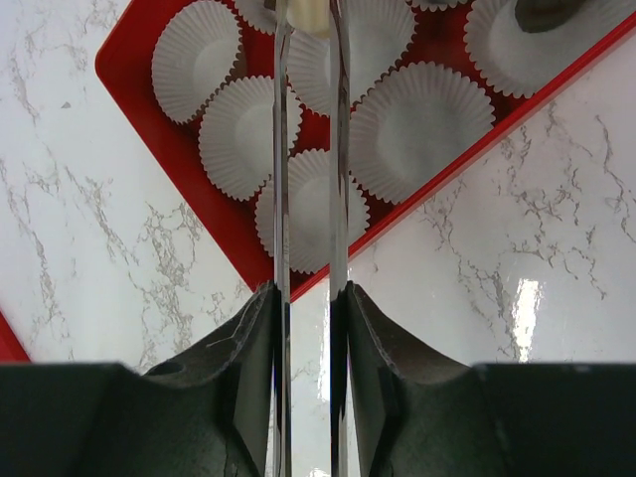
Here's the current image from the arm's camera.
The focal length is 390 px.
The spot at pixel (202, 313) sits 12.4 in from the camera.
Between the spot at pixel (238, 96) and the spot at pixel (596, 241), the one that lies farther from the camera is the spot at pixel (238, 96).
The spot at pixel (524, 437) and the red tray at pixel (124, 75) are 11.6 in apart.
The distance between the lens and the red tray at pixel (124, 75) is 10.0 in.
